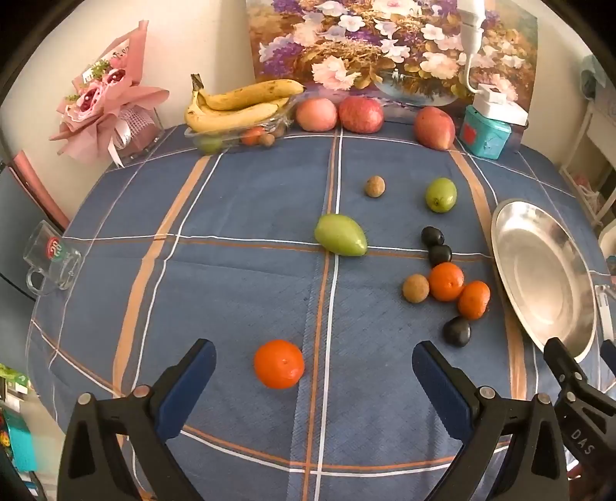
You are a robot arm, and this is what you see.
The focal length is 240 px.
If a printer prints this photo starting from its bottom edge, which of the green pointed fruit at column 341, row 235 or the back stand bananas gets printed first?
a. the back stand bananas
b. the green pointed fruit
b
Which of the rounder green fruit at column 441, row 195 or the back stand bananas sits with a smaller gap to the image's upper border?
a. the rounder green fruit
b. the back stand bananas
b
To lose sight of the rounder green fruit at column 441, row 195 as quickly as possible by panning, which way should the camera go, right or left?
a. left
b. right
a
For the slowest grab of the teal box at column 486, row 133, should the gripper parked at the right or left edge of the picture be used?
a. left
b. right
a
